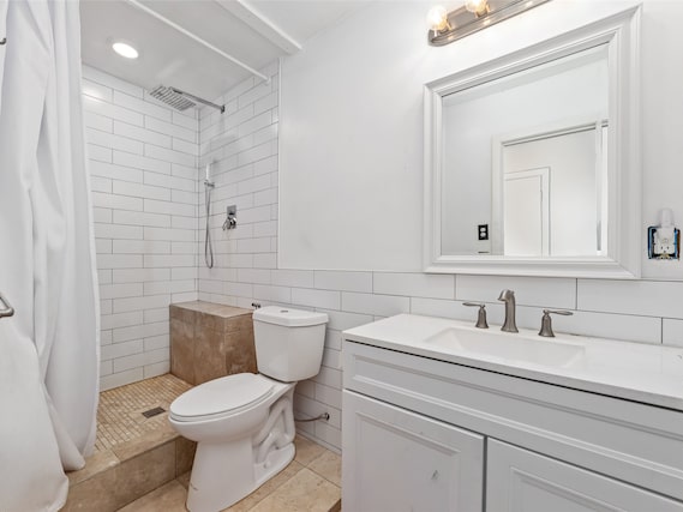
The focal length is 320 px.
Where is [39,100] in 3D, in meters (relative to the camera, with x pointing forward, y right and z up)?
(1.21, -1.17, 0.60)

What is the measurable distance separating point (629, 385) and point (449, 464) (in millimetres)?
499

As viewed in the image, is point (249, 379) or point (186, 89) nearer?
point (249, 379)

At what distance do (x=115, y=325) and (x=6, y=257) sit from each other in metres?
1.23

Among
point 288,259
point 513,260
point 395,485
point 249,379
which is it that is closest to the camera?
point 395,485

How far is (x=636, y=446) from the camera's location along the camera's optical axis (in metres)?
0.68

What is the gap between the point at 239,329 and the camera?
1.92 meters

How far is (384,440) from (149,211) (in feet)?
7.45

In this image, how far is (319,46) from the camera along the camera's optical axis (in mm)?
1814

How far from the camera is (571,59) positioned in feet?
3.68

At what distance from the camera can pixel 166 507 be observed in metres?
1.39

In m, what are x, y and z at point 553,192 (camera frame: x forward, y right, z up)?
(1.18, 0.78, 0.23)

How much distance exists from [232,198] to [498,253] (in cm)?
184

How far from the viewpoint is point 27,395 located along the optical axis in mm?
1094

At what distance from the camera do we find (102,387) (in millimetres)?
2118

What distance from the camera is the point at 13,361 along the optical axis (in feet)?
3.53

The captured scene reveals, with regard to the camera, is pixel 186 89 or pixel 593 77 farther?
pixel 186 89

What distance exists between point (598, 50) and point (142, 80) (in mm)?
2624

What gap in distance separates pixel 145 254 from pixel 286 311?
1343 mm

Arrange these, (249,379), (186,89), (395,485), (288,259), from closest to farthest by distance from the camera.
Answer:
(395,485)
(249,379)
(288,259)
(186,89)

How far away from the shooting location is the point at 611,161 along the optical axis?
1.05 metres

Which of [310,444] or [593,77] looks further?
[310,444]

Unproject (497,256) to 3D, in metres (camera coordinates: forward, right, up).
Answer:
(1.26, 0.61, 0.00)
